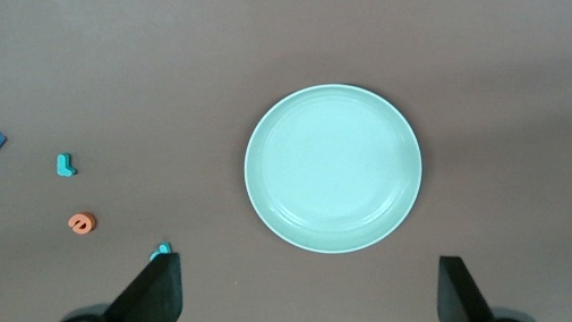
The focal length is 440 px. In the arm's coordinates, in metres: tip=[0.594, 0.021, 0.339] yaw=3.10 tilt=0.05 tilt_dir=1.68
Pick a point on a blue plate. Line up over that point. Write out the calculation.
Blue plate: at (333, 169)
Where the gripper would land: (327, 109)
Error right in the image ≈ 0.005 m
Error up in the image ≈ -0.072 m
Image right, in the arm's axes = (cos(yaw), sin(yaw)) = (cos(3.10), sin(3.10)) = (-0.999, 0.042)
Image up, in the arm's axes = (-sin(yaw), cos(yaw)) = (-0.042, -0.999)
Move = error right * image right + error up * image up = 0.005 * (-0.999, 0.042) + (-0.072) * (-0.042, -0.999) = (-0.002, 0.072) m
New position = tip + move = (0.594, 0.021) + (-0.002, 0.072) = (0.592, 0.093) m
Length of the move = sqrt((-0.002)^2 + 0.072^2) = 0.072 m
Lined up before the move (within 0.02 m)? 0.072 >= 0.02, so no
